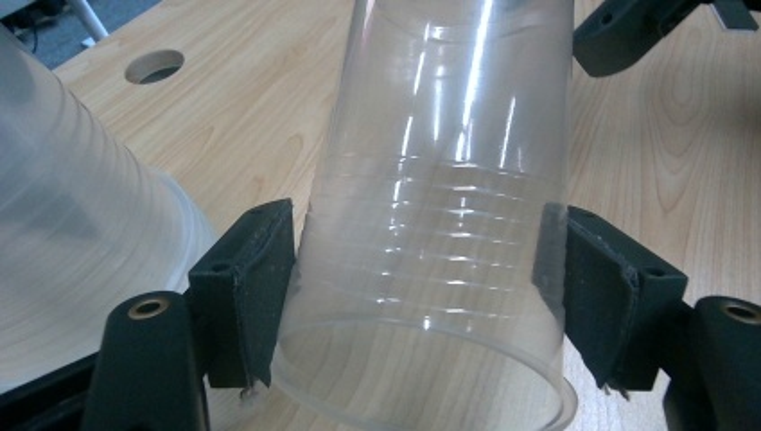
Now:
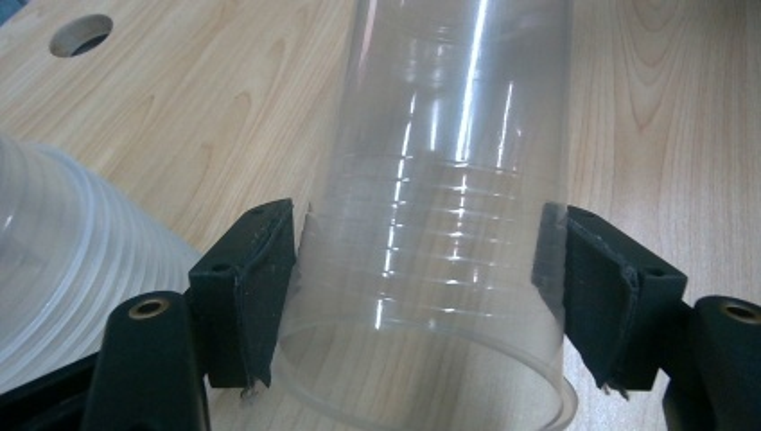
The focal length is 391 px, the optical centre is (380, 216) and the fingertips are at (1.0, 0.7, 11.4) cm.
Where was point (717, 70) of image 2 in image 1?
[737, 167]
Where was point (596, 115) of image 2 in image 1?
[624, 196]
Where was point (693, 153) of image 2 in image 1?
[715, 241]
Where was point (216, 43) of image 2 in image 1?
[276, 88]
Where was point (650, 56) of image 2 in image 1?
[676, 147]
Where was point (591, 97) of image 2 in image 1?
[619, 179]
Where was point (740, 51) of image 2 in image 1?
[758, 151]
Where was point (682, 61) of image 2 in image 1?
[705, 155]
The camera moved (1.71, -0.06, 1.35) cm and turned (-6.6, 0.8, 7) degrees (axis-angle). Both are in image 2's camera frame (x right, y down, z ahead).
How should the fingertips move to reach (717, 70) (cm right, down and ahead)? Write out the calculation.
Match in image 1: (737, 167)
Lens distortion: small
Corrected for the turn = (737, 167) rotated by (6.6, -0.8, -7) degrees = (725, 77)
Shift in x = 725 − 717 = 8 px, too small to triangulate
Estimated depth ≈ 20.7 cm
Right of the camera ≈ 18.0 cm
Down from the camera ≈ -7.8 cm
From the fingertips = (right, down, depth) − fingertips = (18.0, -7.8, 20.7) − (1.0, 0.7, 11.4) = (17.0, -8.5, 9.3) cm
Between the fingers? no
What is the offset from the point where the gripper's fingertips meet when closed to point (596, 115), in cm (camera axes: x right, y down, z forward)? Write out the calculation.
Match in image 1: (624, 196)
Lens distortion: small
Corrected for the turn = (624, 196) rotated by (6.6, -0.8, -7) degrees = (614, 121)
Shift in x = 614 − 596 = 18 px
Pixels from centre = 614 − 380 = 234 px
Depth = (focal length × move right − pixels from centre × move ahead) / shift = (391 × 1.71 − 234 × 1.35) / 18 = (668.61 − 315.9) / 18 = 352.71 / 18 = 19.6 cm
Right of the camera = (x − centre x) × depth / focal length = (596 − 380) × 19.6 / 391 = 10.8 cm
Down from the camera = (y − centre y) × depth / focal length = (115 − 216) × 19.6 / 391 = -5.1 cm
From the fingertips = (right, down, depth) − fingertips = (10.8, -5.1, 19.6) − (1.0, 0.7, 11.4) = (9.8, -5.8, 8.2) cm
Between the fingers? no
